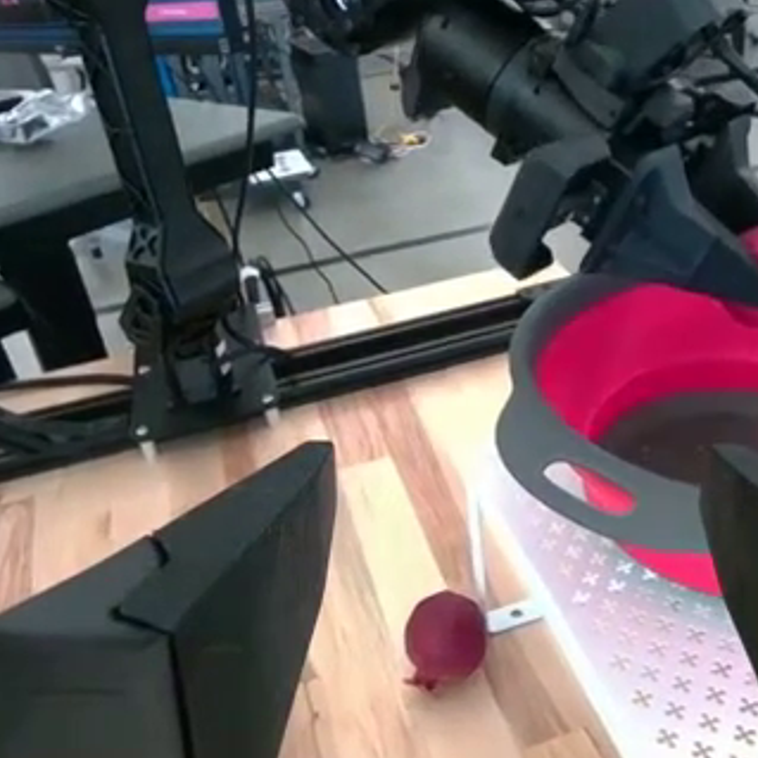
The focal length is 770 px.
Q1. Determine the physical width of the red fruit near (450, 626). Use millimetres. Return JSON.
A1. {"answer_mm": 45}

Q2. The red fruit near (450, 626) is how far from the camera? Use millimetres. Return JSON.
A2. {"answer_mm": 425}

